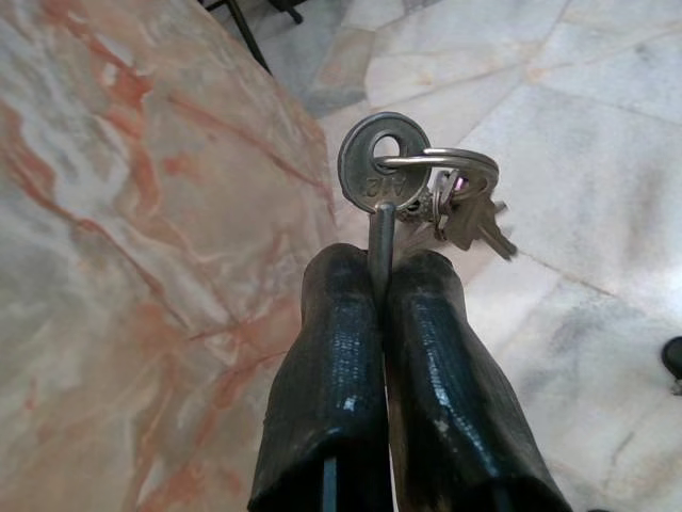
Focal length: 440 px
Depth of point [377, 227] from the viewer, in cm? 9.2 cm
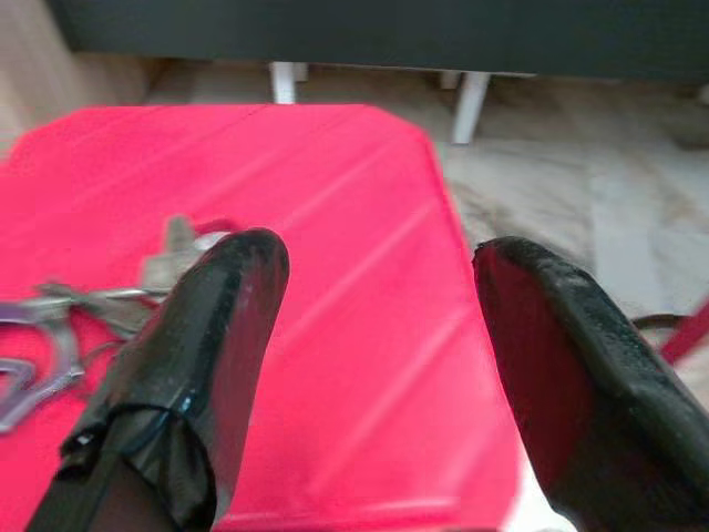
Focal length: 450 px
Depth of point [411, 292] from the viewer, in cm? 20.3 cm
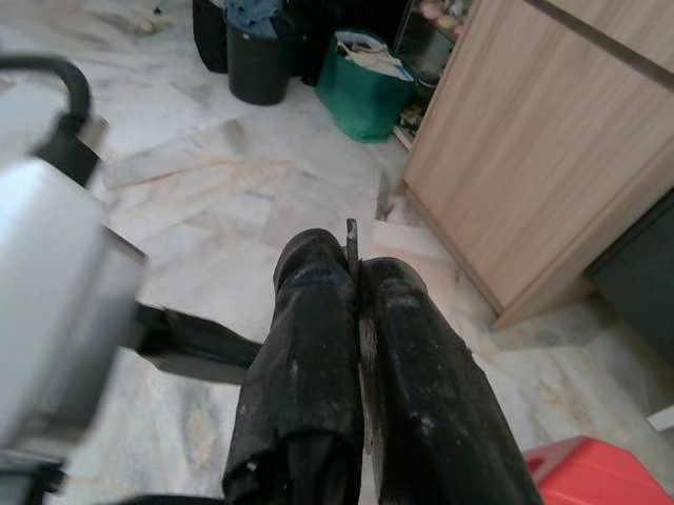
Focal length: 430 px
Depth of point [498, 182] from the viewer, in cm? 108.4 cm
